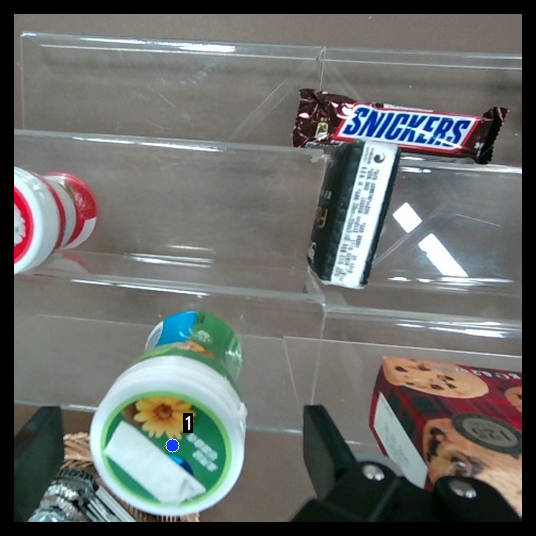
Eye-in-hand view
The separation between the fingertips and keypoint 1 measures 1.7 cm.
